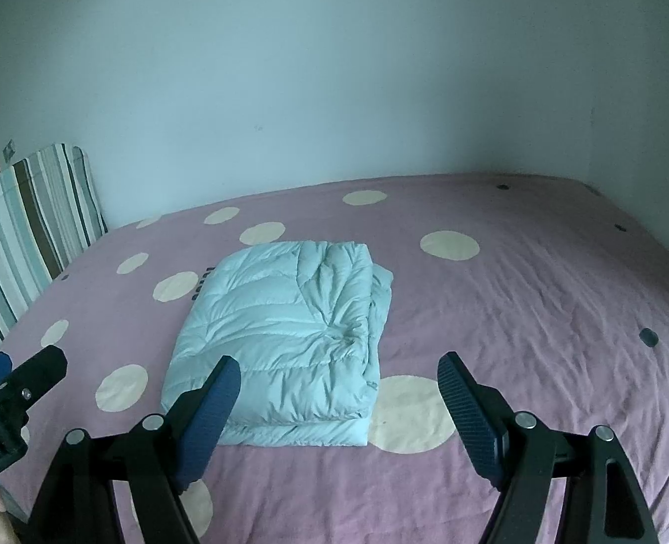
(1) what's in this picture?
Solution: a robot gripper's black fingers are open in front of a folded, puffy light blue item lying on a spotted purple sheet, with a pale wall behind.
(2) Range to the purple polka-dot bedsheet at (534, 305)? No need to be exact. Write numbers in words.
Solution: fourteen inches
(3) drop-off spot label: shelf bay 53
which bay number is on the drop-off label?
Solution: the label says bay 53.
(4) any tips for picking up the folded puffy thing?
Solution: pinch it gently through all the folded layers so it doesn't come undone as you lift.
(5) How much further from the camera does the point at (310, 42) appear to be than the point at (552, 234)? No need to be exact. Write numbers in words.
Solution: eight inches
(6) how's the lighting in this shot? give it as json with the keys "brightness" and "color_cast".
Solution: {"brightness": "somewhat dim", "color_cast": "cool, bluish-green"}
